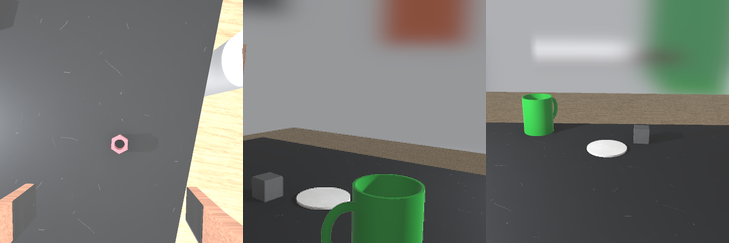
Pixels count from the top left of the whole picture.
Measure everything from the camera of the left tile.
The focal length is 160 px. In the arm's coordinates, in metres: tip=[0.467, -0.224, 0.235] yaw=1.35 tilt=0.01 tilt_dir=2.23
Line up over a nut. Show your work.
Nut: at (117, 149)
Where the gripper would land: (119, 146)
Gap right in the image ≈ -0.002 m
Gap up in the image ≈ -0.003 m
Image right, in the arm's axes = (cos(yaw), sin(yaw)) = (cos(1.35), sin(1.35)) = (0.219, 0.976)
Image up, in the arm's axes = (-sin(yaw), cos(yaw)) = (-0.976, 0.219)
Move = gap right · image right + gap up · image up = -0.002 · (0.219, 0.976) + (-0.003) · (-0.976, 0.219) = (0.002, -0.003) m
New position = tip + move = (0.467, -0.224) + (0.002, -0.003) = (0.469, -0.227) m
Length of the move = √(0.002² + (-0.003)²) = 0.004 m
Lined up before moving (within 0.02 m)? 0.004 < 0.02, so yes
